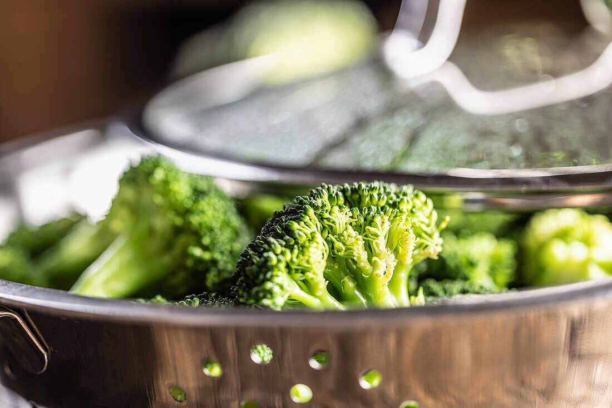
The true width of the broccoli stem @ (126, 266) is 1.6 cm.
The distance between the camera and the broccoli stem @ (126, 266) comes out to 23.9 cm.
